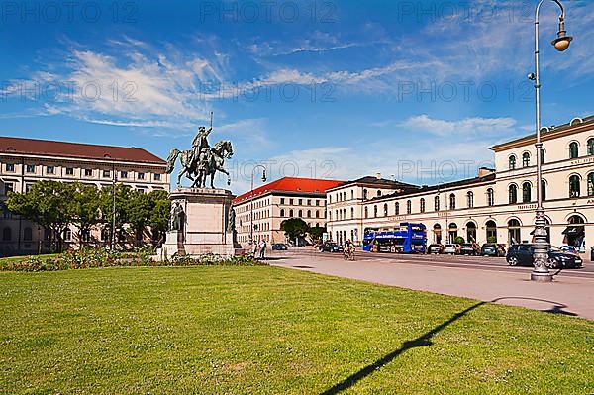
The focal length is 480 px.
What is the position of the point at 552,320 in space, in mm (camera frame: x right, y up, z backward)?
(5457, -2618, -10234)

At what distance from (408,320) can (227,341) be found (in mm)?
4016

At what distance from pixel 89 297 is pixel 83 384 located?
8.22 meters

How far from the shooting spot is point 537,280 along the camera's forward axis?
20234 mm

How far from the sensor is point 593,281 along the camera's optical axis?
20.5 metres

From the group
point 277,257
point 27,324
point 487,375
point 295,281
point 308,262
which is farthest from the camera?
point 277,257

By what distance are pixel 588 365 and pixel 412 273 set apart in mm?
18805

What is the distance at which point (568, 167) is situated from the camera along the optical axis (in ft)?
190

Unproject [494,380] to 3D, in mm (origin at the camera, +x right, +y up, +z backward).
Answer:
(2506, -2324, -6090)

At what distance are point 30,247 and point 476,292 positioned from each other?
81.3 metres

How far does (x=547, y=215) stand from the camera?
60.6 metres

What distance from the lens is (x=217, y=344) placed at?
7848 mm

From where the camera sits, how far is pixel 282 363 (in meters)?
6.73

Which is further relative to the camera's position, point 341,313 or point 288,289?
point 288,289

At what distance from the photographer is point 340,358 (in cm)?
695

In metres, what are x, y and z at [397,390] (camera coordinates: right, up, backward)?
(1.19, -2.28, -5.66)

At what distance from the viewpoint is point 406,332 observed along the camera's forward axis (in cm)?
880

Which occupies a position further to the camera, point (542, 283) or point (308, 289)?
point (542, 283)

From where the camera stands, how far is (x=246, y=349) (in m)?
7.48

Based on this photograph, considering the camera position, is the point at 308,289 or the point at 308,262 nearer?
the point at 308,289

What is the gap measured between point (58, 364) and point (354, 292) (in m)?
9.80

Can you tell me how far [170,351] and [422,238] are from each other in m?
60.5

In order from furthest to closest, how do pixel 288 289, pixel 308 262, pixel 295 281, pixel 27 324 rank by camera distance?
pixel 308 262, pixel 295 281, pixel 288 289, pixel 27 324
